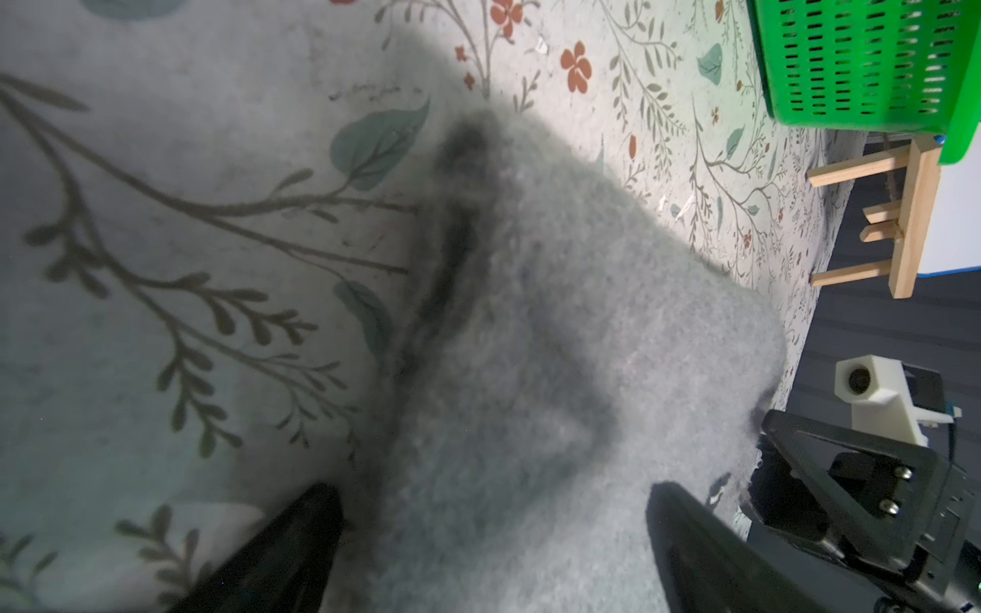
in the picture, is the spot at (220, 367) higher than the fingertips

yes

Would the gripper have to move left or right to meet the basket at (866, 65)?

right

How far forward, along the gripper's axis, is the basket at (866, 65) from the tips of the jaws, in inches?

6.5 inches

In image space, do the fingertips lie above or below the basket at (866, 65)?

below

